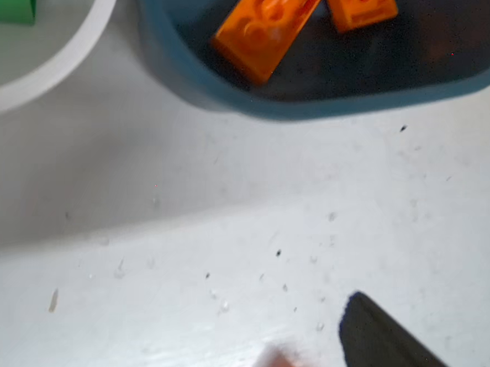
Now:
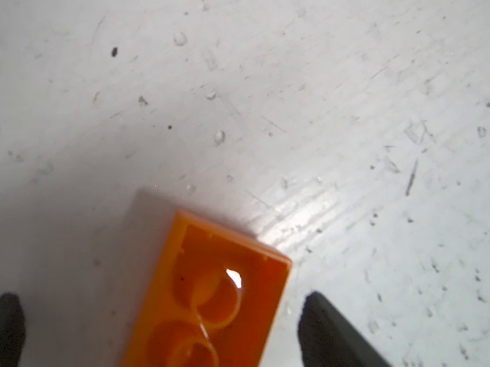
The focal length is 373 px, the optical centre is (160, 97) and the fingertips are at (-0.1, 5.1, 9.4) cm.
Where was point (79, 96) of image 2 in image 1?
[254, 270]
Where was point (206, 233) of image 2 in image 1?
out of view
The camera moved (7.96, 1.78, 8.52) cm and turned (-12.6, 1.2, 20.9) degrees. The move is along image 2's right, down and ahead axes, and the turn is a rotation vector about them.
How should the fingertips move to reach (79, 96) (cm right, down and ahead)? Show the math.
Match in image 1: (254, 270)
Lens distortion: small
With the camera's turn undone = (254, 270) rotated by (12.6, -1.2, -20.9) degrees = (278, 140)
Shift in x = 278 - 79 = 199 px
Pixels from centre = 278 - 160 = 118 px
Depth = (focal length * move right - pixels from centre * move ahead) / shift = (373 * 7.96 - 118 * 8.52) / 199 = (2969.08 - 1005.36) / 199 = 1963.72 / 199 = 9.9 cm
Right of the camera = (x - centre x) * depth / focal length = (79 - 160) * 9.9 / 373 = -2.1 cm
Down from the camera = (y - centre y) * depth / focal length = (96 - 97) * 9.9 / 373 = 0.0 cm
Offset = (right, down, depth) - fingertips = (-2.1, 0.0, 9.9) - (-0.1, 5.1, 9.4) = (-2.0, -5.1, 0.5) cm
Is that point where the fingertips would close? no
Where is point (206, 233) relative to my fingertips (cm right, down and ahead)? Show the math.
Match in image 1: out of view, so can't triangulate
Depth by eye ≈ 9.4 cm
Right of the camera ≈ 1.2 cm
Down from the camera ≈ 3.2 cm
Offset = (right, down, depth) - fingertips = (1.2, 3.2, 9.4) - (-0.1, 5.1, 9.4) = (1.3, -1.9, 0.0) cm
Is that point where the fingertips would close? maybe
